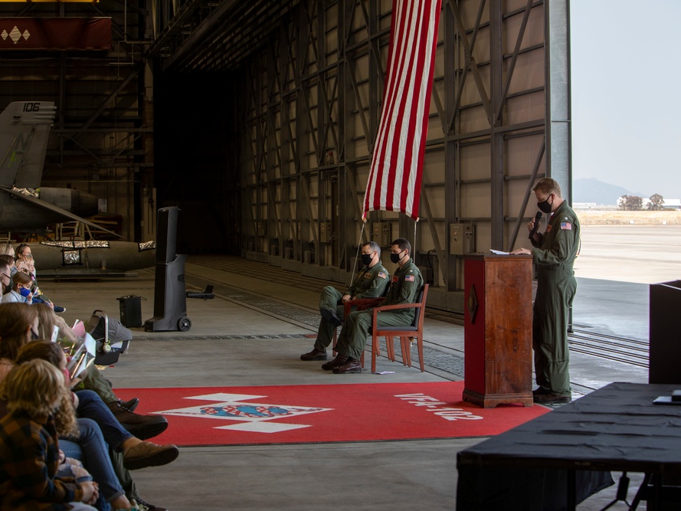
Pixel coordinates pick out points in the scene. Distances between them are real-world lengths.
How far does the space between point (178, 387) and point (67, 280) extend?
13.9 metres

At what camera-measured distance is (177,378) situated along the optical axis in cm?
778

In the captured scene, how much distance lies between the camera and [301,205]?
74.8ft

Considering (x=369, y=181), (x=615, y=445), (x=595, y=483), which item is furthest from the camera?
(x=369, y=181)

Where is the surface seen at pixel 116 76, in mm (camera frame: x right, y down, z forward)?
(-8090, -6483, 30311)

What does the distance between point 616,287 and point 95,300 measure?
10.2 meters

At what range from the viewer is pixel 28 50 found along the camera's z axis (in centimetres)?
2719

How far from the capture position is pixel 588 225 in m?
53.6

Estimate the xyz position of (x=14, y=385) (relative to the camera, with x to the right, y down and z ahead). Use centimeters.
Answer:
(-111, 44, 286)

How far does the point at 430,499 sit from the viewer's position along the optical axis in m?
4.14

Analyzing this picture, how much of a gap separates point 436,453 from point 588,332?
21.1 feet

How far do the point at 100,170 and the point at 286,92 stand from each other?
35.5ft

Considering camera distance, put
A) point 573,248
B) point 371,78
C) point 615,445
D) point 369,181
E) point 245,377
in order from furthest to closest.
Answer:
point 371,78 → point 369,181 → point 245,377 → point 573,248 → point 615,445

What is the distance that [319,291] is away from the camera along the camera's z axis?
17155 mm

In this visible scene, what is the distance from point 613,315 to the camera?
12.7 m

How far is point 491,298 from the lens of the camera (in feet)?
20.6

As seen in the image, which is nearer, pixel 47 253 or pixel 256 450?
pixel 256 450

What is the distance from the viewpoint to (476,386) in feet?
21.0

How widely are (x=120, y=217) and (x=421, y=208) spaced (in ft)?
60.8

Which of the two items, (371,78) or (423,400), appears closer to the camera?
(423,400)

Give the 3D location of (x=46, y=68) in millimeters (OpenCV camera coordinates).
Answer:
(-10556, -6708, 30066)

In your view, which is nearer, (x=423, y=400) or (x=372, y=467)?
(x=372, y=467)

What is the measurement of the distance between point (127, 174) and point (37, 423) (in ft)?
96.7
